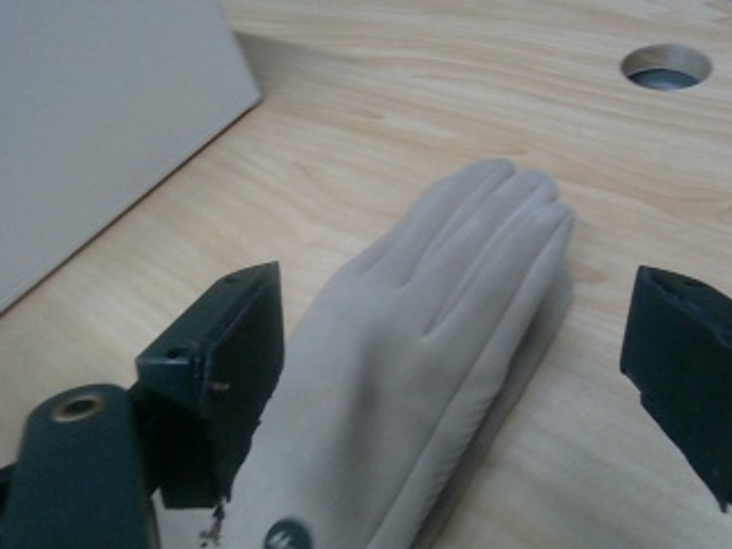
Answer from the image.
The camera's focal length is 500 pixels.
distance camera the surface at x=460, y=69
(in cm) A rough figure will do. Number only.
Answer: 33
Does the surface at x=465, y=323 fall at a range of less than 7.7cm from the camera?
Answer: No
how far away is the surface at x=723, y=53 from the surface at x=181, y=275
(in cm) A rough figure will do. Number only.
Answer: 34
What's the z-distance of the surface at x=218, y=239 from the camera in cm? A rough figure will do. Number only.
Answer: 28
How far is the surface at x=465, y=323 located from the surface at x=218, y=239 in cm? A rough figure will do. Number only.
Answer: 16
